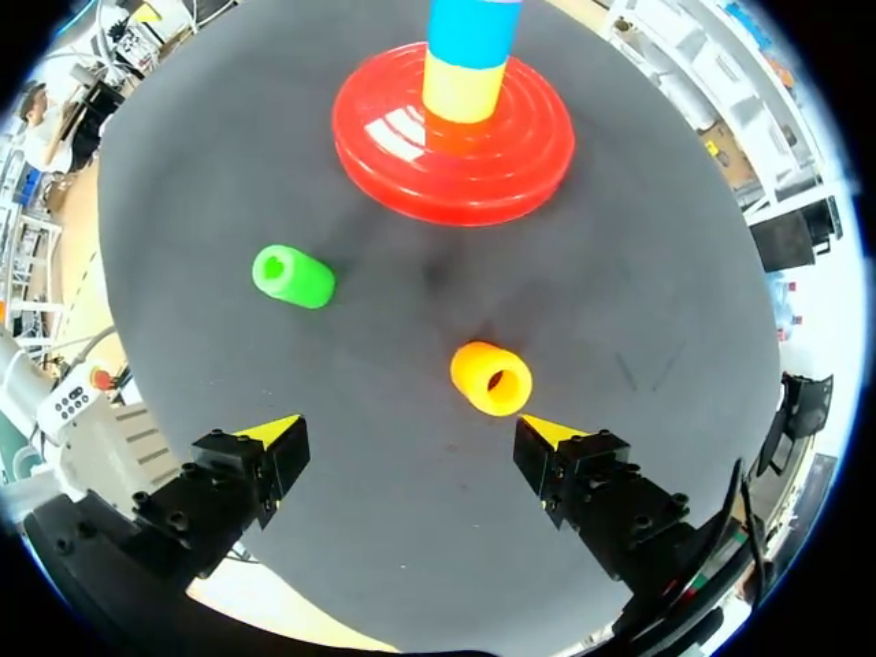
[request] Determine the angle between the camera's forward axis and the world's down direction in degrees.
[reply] 3 degrees
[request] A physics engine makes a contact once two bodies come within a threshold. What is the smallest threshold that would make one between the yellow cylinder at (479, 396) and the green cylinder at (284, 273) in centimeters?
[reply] 7 cm
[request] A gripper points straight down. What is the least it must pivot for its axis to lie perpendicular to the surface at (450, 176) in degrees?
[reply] 4 degrees
